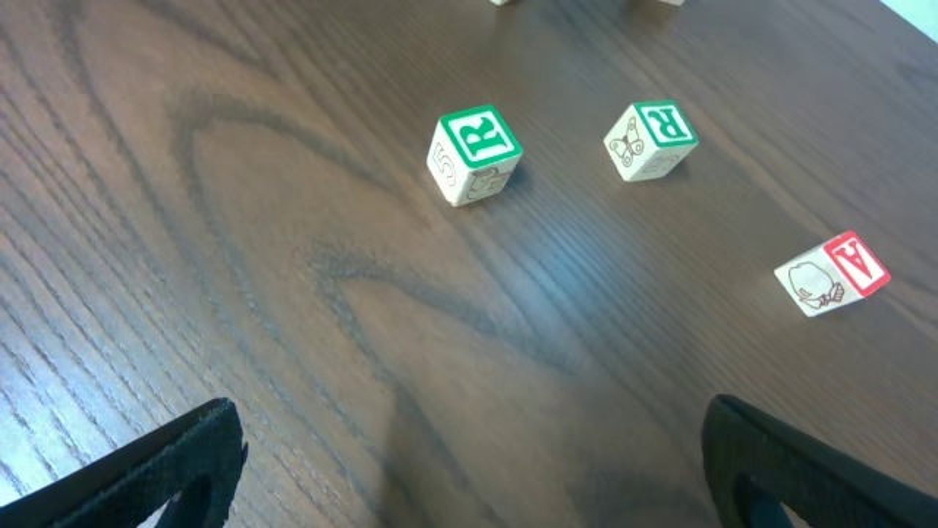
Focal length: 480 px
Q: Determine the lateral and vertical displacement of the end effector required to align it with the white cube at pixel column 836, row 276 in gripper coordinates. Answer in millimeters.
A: Right 181 millimeters, down 31 millimeters
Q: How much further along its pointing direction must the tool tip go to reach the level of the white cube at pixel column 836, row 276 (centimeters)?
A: Roughly 13.6 centimeters
